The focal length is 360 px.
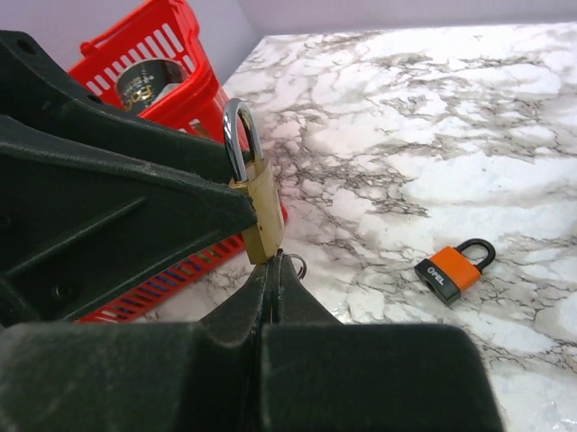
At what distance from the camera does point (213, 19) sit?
762 millimetres

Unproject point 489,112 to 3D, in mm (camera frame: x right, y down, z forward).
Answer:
(244, -129, 430)

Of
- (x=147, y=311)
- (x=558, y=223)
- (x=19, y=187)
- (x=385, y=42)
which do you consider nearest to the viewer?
(x=19, y=187)

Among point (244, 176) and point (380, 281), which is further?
point (380, 281)

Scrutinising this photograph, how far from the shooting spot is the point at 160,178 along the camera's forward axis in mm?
110

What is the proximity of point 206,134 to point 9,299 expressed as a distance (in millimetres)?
246

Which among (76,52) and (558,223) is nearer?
(558,223)

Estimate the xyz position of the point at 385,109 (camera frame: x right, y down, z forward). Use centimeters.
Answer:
(13.8, -15.8, 51.4)

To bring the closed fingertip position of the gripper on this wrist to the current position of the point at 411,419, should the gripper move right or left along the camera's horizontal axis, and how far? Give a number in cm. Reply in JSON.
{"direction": "right", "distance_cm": 1.6}

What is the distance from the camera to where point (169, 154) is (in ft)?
0.487

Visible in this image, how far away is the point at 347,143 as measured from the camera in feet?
1.679

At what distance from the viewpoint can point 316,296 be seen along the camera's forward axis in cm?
40.3

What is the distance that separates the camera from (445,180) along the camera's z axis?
40.7cm

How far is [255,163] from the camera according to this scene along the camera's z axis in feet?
0.459

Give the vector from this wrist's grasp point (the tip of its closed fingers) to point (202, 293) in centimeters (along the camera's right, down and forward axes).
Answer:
(-11.4, 8.4, 33.3)

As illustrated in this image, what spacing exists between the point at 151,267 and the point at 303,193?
0.387 meters

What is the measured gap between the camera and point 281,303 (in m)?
0.093

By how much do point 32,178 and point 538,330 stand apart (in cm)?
35.7

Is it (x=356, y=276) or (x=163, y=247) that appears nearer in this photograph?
(x=163, y=247)

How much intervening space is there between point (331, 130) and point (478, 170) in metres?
0.223

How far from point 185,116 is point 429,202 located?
0.908 feet

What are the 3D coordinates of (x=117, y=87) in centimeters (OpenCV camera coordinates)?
(-23.8, -17.9, 48.1)

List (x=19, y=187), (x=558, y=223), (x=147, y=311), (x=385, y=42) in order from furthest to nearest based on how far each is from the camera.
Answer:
(x=385, y=42) → (x=147, y=311) → (x=558, y=223) → (x=19, y=187)

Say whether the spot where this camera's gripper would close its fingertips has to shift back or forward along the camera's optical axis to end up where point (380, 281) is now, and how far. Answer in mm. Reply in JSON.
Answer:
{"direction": "forward", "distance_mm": 229}

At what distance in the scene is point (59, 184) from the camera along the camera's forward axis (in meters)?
0.109

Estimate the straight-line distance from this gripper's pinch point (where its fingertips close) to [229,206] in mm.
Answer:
43

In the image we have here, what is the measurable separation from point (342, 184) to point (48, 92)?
375mm
